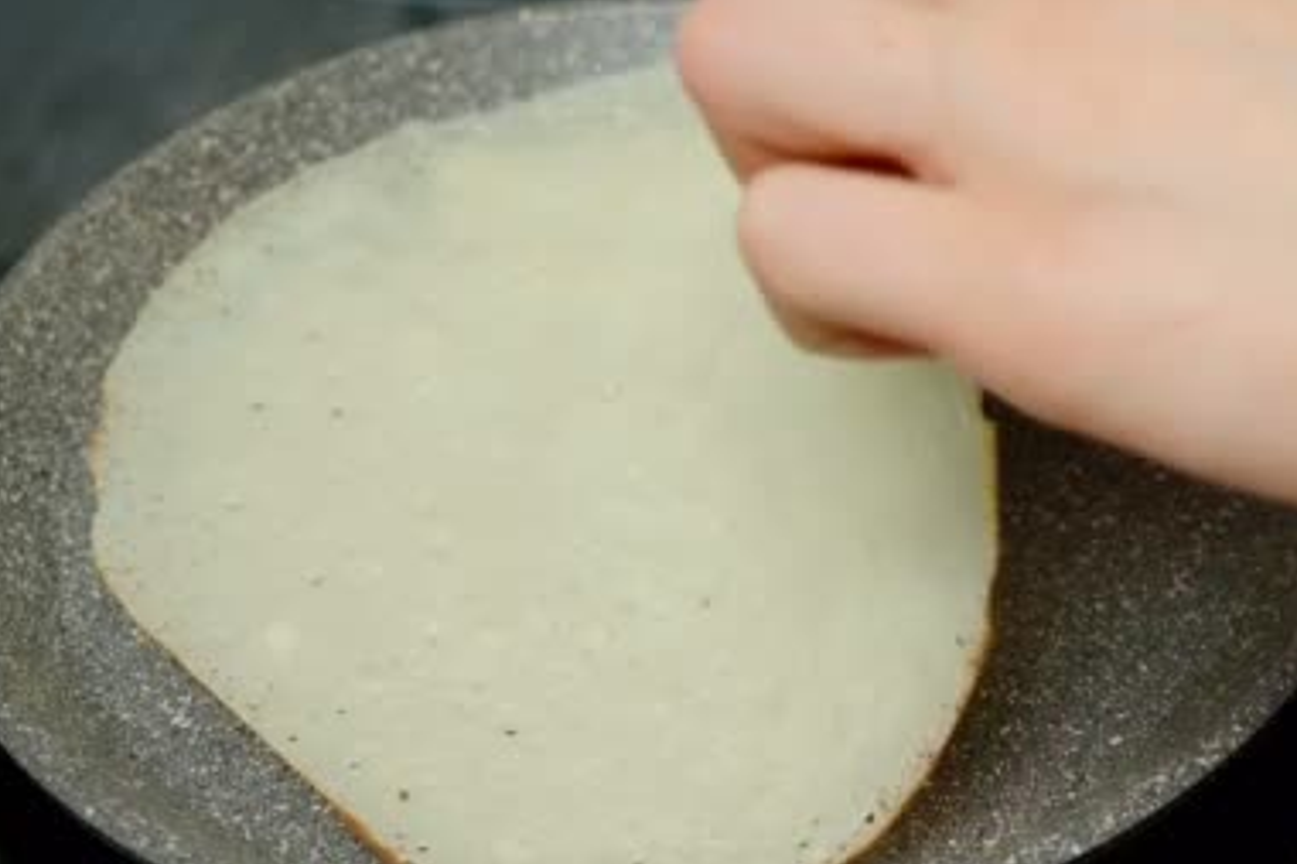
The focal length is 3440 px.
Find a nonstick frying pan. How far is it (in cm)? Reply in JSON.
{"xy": [233, 824], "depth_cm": 53.3}
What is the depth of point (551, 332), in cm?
59.2
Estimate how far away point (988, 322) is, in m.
0.46
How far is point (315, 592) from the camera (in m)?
0.55
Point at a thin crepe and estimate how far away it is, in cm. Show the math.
Pixel: (551, 520)
Edges: (175, 274), (933, 759)
Apparent size = √((933 − 175)² + (759 − 274)²) = 900 px
Physical size ≈ 14.7 cm
Distance from the camera = focal length × physical size ÷ apparent size = 3440 × 14.7 ÷ 900 = 56.2 cm
